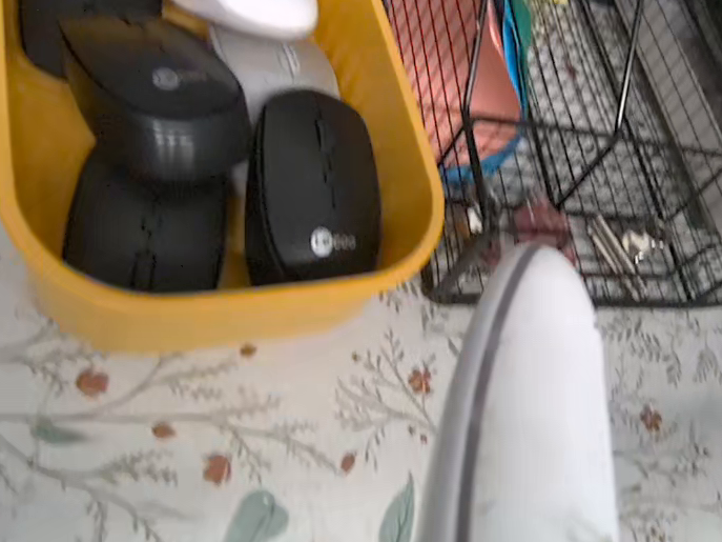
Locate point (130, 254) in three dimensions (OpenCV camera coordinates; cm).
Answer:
(-8.2, -0.7, 28.8)

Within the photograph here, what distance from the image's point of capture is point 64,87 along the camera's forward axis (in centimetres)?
34.2

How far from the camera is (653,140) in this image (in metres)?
0.486

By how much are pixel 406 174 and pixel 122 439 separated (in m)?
0.148

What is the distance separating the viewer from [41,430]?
28.3cm

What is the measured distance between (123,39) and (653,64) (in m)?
0.375

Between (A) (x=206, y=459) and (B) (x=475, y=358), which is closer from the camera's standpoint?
(B) (x=475, y=358)

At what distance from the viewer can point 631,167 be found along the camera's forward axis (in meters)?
0.462

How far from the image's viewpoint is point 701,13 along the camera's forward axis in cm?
45.8

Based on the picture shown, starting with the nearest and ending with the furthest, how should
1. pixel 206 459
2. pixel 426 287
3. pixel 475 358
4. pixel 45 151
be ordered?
pixel 475 358, pixel 206 459, pixel 45 151, pixel 426 287

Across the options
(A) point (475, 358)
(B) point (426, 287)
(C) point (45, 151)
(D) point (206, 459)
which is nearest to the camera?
(A) point (475, 358)

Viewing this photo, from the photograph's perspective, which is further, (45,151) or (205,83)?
(45,151)

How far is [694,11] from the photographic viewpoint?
463 mm

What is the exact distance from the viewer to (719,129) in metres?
0.431

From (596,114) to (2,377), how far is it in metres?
0.377

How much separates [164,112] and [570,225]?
0.239 meters

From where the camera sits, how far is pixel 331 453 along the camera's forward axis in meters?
0.311

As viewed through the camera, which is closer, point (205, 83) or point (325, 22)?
point (205, 83)

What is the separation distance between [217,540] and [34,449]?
70 mm

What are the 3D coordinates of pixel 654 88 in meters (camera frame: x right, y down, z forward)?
(0.224, -0.129, 0.496)

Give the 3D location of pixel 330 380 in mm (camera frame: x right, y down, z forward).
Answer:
(-10, 44, 326)

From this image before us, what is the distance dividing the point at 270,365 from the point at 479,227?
0.118 metres

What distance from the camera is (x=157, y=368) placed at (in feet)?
1.001
